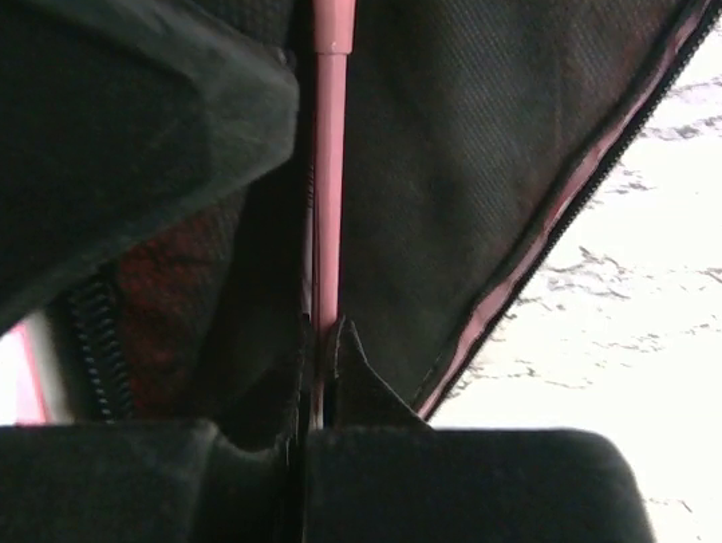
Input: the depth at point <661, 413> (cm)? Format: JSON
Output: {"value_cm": 18.5}
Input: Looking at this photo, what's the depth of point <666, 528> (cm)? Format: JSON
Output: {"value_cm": 20.2}
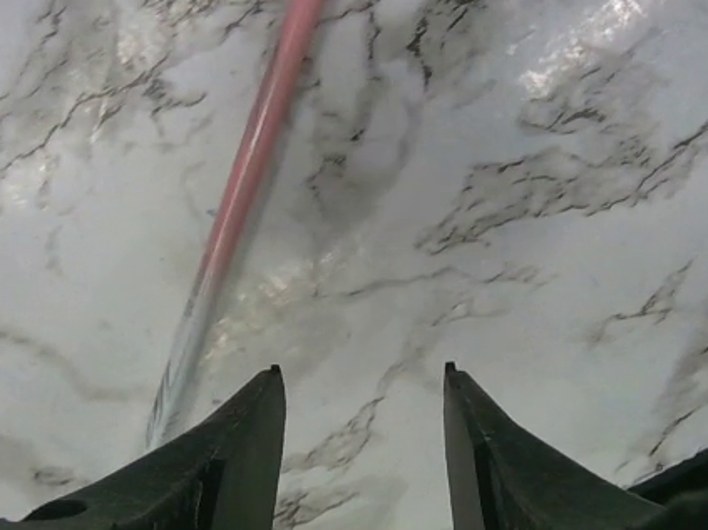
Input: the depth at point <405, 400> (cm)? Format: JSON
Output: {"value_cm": 20.0}
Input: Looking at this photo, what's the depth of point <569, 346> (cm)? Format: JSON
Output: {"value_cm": 18.9}
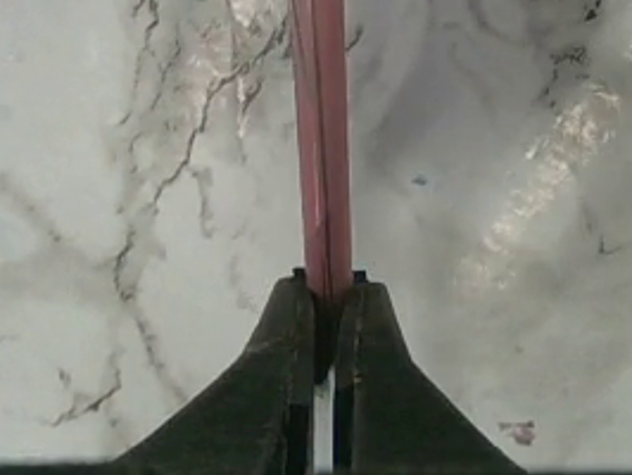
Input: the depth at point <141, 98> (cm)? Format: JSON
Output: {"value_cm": 17.1}
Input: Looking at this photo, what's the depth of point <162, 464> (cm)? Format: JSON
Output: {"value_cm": 8.2}
